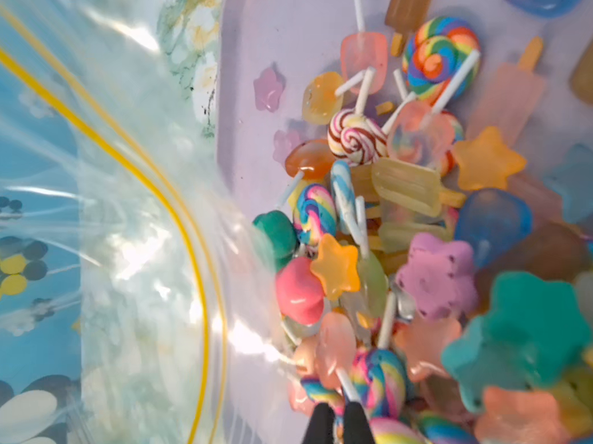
Question: Let me know the depth of the point at [150, 78]. (in cm) Number only.
Answer: 32.1

Question: Of the point at [513, 418] and the point at [246, 134], which is a longer way from the camera?
Answer: point at [246, 134]

Question: Where along the depth axis is the point at [252, 190], counting from the camera, in cm? Number only.
Answer: 22.5

Question: Does the point at [359, 91] lie farther from the camera than the point at [29, 340]? Yes or no?
Answer: No

